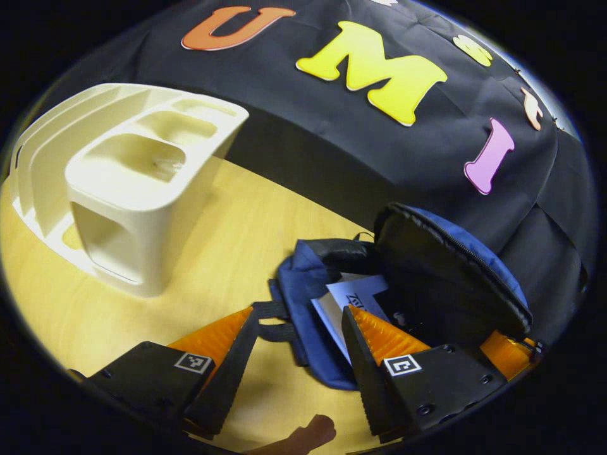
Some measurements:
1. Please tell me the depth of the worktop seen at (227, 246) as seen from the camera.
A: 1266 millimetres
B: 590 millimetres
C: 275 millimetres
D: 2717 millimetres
C
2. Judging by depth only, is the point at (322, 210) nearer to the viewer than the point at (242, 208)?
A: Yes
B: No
B
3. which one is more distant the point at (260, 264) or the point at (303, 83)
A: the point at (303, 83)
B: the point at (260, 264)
A
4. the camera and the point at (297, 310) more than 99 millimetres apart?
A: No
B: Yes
B
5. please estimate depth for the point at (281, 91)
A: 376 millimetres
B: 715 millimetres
A
